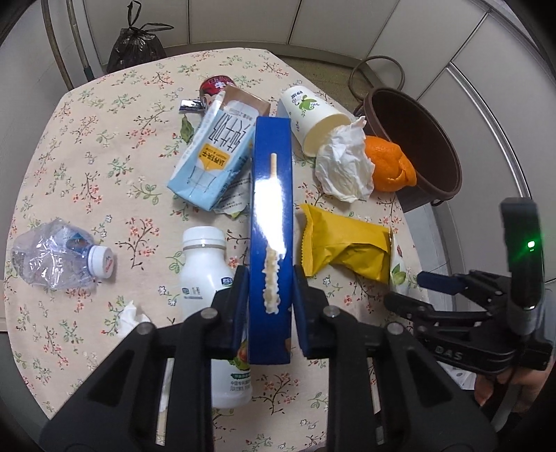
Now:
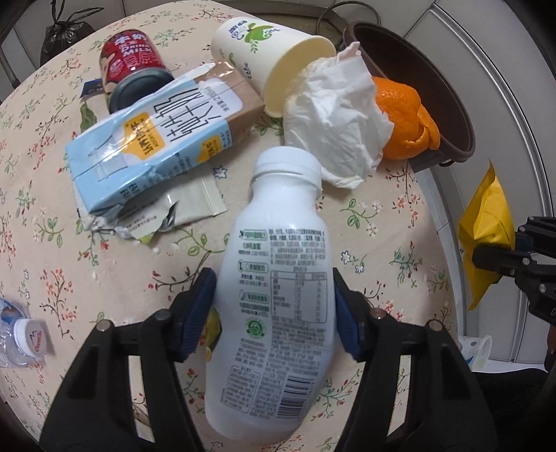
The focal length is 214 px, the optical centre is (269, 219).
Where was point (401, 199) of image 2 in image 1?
[386, 218]
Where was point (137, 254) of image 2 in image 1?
[220, 219]
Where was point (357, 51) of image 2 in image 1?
[363, 121]
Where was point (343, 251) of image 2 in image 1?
hidden
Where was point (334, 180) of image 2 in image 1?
[339, 196]
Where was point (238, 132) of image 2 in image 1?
hidden
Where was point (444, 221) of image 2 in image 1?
[442, 261]
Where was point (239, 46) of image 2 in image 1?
[295, 109]
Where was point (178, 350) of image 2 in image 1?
on the gripper
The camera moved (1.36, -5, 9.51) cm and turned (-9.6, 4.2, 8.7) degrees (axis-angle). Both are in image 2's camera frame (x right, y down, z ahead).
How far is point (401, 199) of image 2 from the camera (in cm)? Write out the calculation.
In image 1: (386, 218)
Lens distortion: too large to triangulate
Depth by eye: about 16.6 cm
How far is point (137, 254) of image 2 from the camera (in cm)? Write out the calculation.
In image 1: (220, 219)
Lens distortion: too large to triangulate
Depth by eye: about 11.6 cm
